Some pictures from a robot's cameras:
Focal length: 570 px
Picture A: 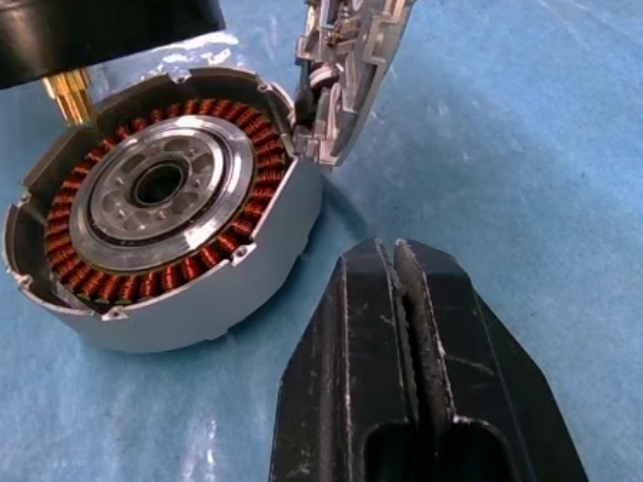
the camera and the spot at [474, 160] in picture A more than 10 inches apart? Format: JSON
{"result": false}

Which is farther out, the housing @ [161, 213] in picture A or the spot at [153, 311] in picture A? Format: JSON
{"result": "housing @ [161, 213] in picture A"}

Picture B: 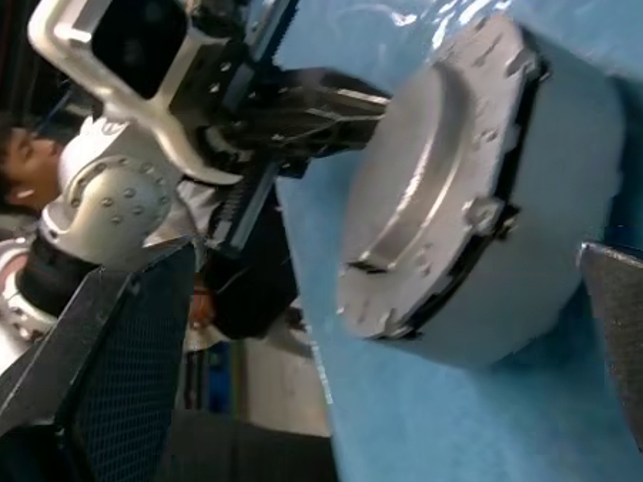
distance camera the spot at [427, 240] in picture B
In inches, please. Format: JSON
{"result_in": 5.0}

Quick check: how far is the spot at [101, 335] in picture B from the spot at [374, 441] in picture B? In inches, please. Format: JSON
{"result_in": 6.6}

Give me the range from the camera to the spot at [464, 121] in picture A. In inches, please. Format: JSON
{"result_in": 7.6}

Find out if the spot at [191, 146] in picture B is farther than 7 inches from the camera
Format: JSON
{"result": true}

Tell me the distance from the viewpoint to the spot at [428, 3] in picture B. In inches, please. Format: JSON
{"result_in": 10.2}

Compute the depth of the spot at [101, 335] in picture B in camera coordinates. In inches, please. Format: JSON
{"result_in": 2.7}

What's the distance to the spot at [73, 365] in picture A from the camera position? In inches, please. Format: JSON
{"result_in": 7.2}

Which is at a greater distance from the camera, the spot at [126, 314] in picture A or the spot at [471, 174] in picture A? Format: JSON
{"result": "spot at [471, 174] in picture A"}

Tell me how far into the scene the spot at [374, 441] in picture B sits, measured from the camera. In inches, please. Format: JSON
{"result_in": 8.5}

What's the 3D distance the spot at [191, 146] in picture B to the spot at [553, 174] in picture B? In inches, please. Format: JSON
{"result_in": 6.4}

